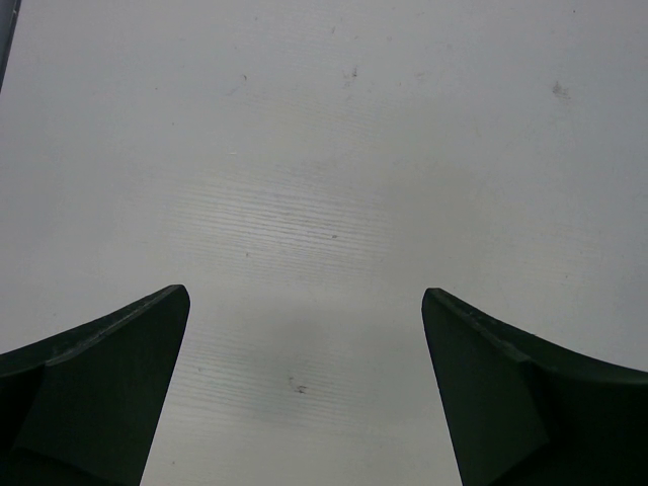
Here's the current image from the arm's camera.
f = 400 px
What's the depth to the surface at (586,304)? Tell me briefly. -> 35cm.
Is the surface at (314,87) more than 60cm from where the picture was taken? -> Nope
Estimate how far from the lens the surface at (239,203) is. Tell me briefly. -> 33cm from the camera.
The surface at (239,65) closer than 18cm to the lens? -> Nope
